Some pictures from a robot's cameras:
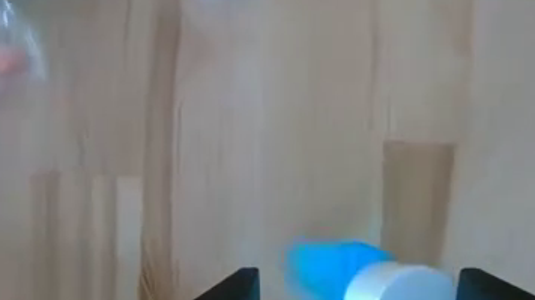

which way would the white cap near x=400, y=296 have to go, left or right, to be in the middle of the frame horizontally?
Left
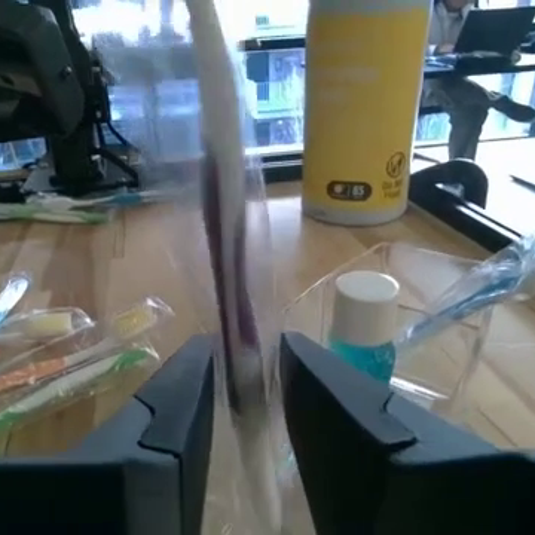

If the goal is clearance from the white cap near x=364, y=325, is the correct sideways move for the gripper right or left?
Left
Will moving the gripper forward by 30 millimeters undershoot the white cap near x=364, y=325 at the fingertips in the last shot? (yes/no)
Yes
